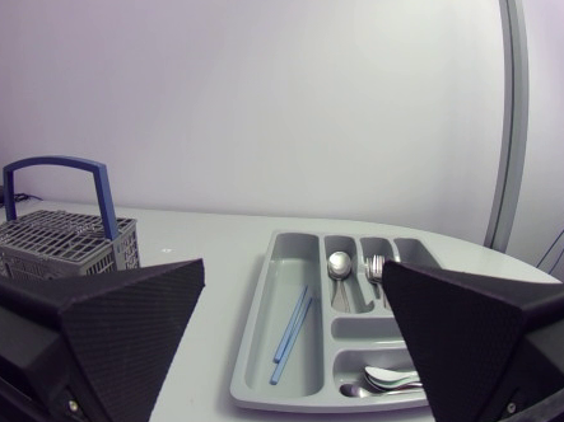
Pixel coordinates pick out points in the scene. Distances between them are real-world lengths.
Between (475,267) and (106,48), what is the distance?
1.155 metres

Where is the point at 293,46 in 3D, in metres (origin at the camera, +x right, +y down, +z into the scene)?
(0.027, -0.442, 0.689)

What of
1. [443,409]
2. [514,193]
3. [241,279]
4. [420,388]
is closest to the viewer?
[443,409]

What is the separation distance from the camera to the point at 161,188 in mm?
808

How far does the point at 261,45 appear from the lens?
0.688 metres

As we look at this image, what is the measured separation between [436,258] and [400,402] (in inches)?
10.74

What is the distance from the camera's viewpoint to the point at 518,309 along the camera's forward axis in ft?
0.124

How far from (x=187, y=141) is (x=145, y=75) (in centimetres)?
24.5

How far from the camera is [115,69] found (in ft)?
2.300

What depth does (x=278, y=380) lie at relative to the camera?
0.863 ft

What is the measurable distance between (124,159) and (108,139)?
8.7 centimetres

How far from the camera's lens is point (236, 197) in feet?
2.666

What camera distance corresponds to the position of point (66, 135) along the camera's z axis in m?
0.760

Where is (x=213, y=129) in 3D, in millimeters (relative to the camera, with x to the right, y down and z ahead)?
(-190, -223, 758)

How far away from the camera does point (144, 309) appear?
0.066 m

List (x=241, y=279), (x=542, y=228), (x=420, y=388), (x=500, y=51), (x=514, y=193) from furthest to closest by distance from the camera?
1. (x=542, y=228)
2. (x=500, y=51)
3. (x=514, y=193)
4. (x=241, y=279)
5. (x=420, y=388)

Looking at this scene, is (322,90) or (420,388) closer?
(420,388)

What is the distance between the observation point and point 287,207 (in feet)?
2.685

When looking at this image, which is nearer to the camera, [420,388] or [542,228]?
[420,388]

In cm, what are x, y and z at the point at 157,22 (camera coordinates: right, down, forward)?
(-37.7, -54.6, 66.1)

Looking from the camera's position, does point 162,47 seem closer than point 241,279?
No

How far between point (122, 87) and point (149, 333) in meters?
0.884

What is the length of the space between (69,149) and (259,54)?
702mm
